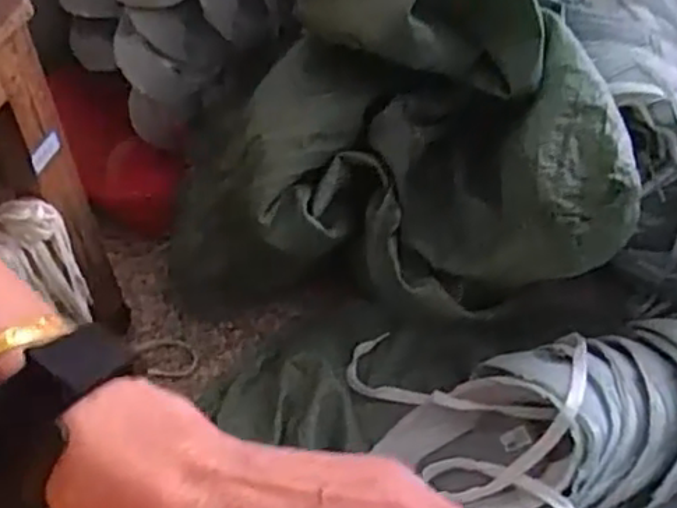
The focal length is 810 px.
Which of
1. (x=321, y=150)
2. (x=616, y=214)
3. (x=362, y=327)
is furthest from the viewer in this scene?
(x=362, y=327)

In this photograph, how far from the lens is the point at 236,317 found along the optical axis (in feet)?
3.128

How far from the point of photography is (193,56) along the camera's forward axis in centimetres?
92.8

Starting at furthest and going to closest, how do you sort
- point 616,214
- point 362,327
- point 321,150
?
point 362,327 → point 321,150 → point 616,214

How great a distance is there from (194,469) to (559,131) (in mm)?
578

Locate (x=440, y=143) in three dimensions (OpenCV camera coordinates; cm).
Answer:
(10.5, -11.4, 83.1)

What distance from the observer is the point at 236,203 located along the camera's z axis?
2.940 feet

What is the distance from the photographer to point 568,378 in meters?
0.734

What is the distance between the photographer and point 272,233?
82.7cm

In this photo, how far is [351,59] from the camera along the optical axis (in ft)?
2.652

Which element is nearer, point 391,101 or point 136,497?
point 136,497

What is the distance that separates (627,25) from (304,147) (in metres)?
0.378

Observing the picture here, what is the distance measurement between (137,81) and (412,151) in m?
0.351

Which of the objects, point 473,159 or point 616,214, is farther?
point 473,159

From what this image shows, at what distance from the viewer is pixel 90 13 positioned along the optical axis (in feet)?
3.614

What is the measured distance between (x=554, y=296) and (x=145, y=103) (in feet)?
1.743

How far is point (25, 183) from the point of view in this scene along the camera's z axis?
2.279 ft

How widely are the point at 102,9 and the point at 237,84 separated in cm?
28.2

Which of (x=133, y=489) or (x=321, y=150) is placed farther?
(x=321, y=150)

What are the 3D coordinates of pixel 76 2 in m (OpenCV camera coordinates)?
(-0.358, -0.344, 1.107)

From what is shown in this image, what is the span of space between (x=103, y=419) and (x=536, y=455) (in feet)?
1.749

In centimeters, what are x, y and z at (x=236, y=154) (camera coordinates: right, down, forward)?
(-11.0, -10.8, 87.6)

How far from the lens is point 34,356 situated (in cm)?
25.9
